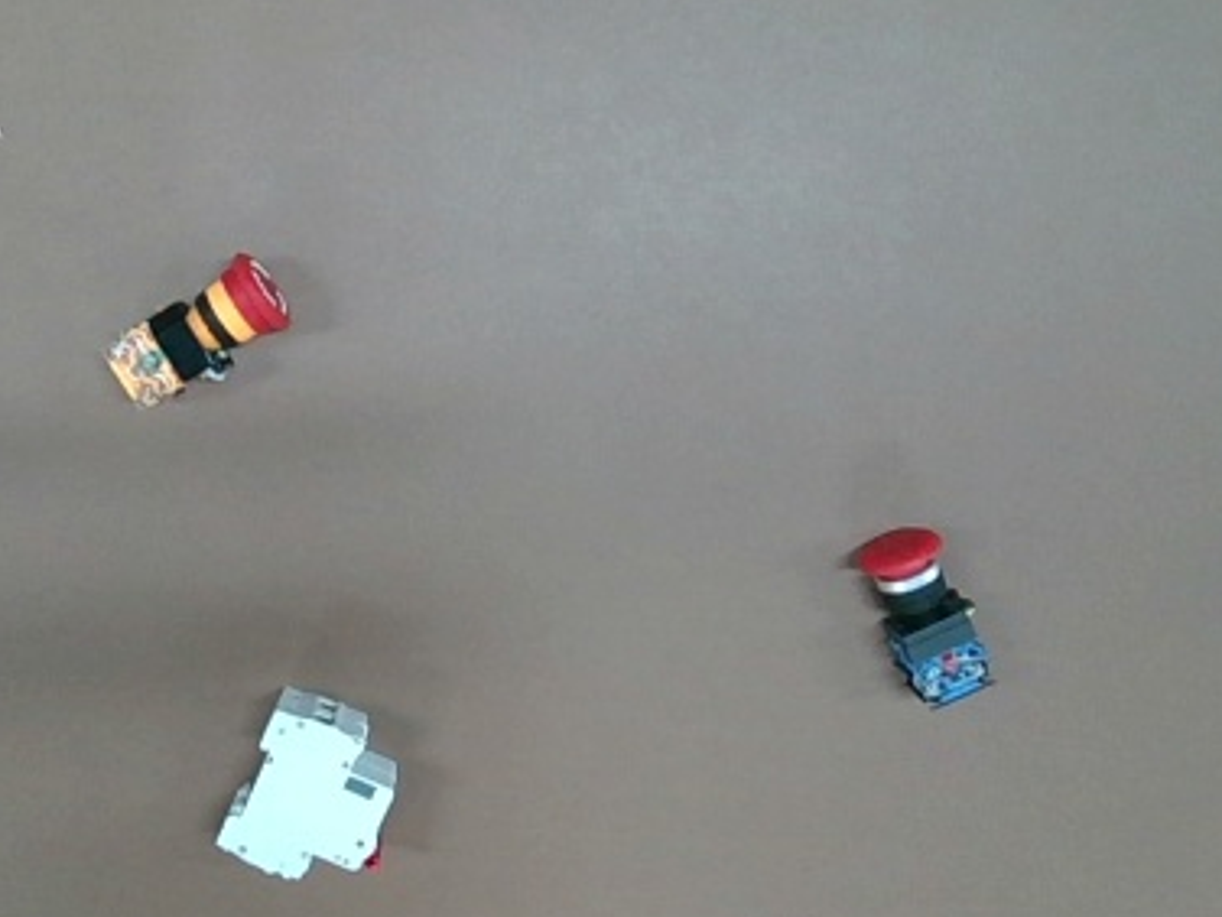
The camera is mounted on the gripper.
Q: For my lab report, what is the width of the white block at (x=303, y=788)?
A: 64 millimeters
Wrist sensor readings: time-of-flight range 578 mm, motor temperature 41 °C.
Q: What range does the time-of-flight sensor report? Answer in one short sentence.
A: The time-of-flight sensor reports 578 mm.
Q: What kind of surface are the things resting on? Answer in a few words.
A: A plain grey-brown surface
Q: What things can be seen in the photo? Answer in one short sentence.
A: There are two red mushroom-head push buttons and a white circuit-breaker-like module.
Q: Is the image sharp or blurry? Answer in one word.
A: Blurry
